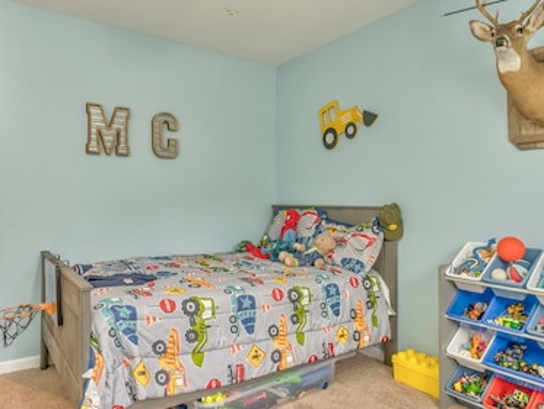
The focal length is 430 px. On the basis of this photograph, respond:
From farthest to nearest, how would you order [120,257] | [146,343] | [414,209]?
[120,257], [414,209], [146,343]

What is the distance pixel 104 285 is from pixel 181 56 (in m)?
2.21

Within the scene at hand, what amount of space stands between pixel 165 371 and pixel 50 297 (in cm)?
134

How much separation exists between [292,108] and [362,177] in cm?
118

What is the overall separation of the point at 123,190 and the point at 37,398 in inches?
60.7

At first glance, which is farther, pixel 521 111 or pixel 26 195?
pixel 26 195

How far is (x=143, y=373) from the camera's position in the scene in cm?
203

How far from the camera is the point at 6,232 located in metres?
3.06

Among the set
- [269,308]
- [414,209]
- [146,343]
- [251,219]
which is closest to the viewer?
[146,343]

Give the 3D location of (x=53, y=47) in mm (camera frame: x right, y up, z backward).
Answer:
(-1596, 1151, -3187)

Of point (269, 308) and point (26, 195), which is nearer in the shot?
point (269, 308)

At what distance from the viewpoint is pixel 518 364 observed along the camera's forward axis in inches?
85.3

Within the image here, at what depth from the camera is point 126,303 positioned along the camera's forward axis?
206 centimetres

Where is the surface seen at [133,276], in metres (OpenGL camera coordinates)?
(-0.84, -0.44, -2.69)

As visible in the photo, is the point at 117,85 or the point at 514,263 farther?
the point at 117,85

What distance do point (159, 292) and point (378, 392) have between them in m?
1.45

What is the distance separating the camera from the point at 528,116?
218cm

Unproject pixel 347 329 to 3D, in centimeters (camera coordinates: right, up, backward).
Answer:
(48, -78, -275)

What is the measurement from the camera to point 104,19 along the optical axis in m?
3.30

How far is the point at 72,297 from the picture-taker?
2.18m

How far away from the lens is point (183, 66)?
3.80 m

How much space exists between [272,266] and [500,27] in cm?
207

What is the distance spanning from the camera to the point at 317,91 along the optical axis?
12.6ft
